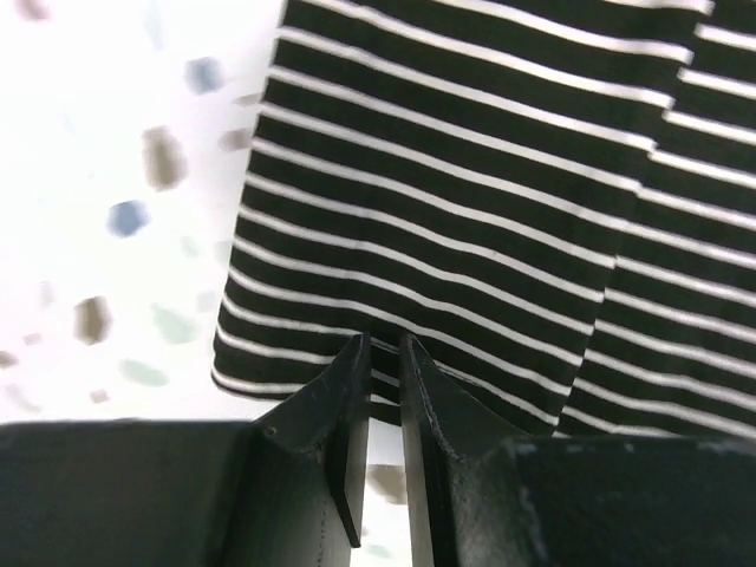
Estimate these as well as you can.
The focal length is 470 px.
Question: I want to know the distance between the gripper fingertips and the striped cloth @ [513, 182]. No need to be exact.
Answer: 0.06 m.

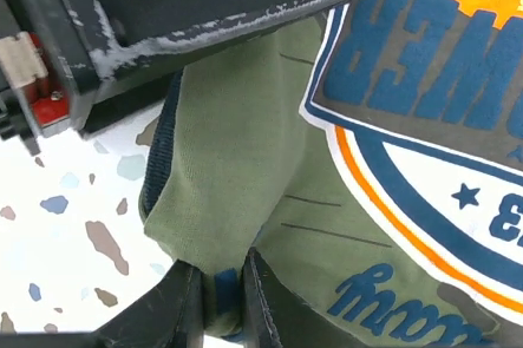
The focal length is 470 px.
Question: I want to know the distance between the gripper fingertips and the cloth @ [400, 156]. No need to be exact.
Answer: 0.07 m.

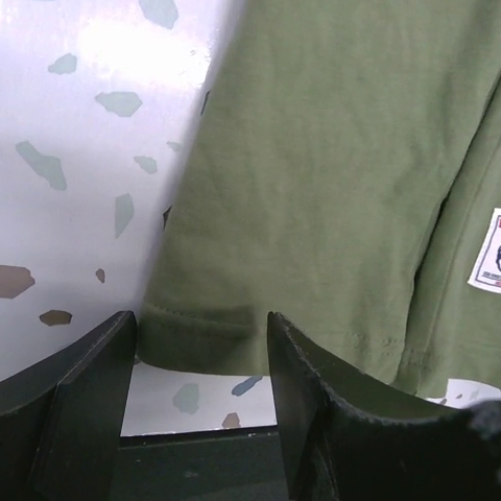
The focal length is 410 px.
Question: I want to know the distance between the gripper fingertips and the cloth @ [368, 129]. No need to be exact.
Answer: 0.10 m.

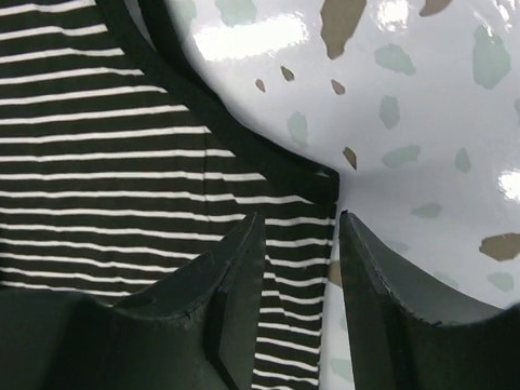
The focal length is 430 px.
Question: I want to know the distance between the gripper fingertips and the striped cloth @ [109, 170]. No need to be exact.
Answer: 0.10 m.

